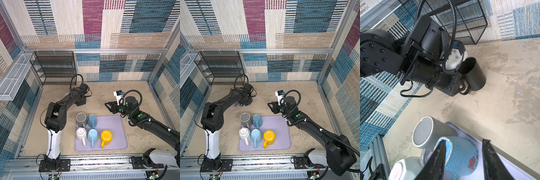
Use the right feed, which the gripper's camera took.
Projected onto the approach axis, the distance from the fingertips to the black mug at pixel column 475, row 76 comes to 0.274 m.
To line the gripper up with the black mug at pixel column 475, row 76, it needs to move 0.046 m right.
